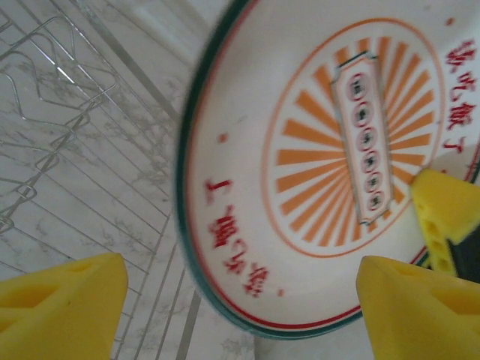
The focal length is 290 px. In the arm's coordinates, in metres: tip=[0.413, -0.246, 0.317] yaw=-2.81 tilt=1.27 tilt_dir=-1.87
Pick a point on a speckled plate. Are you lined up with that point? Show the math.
Speckled plate: at (322, 103)
Spot straight below the gripper: (194, 271)
Gap right in the picture ≈ 0.015 m
Gap up in the picture ≈ 0.065 m
Picture right, in the arm's axes = (cos(yaw), sin(yaw)) = (cos(-2.81), sin(-2.81)) = (-0.946, -0.326)
Picture up, in the arm's axes = (-sin(yaw), cos(yaw)) = (0.326, -0.946)
Move = gap right · picture right + gap up · picture up = 0.015 · (-0.946, -0.326) + 0.065 · (0.326, -0.946) = (0.007, -0.066) m
New position = tip + move = (0.413, -0.246) + (0.007, -0.066) = (0.420, -0.312) m
Length of the move = √(0.007² + (-0.066)²) = 0.066 m
Lined up (within 0.02 m)? 0.066 ≥ 0.02, so no
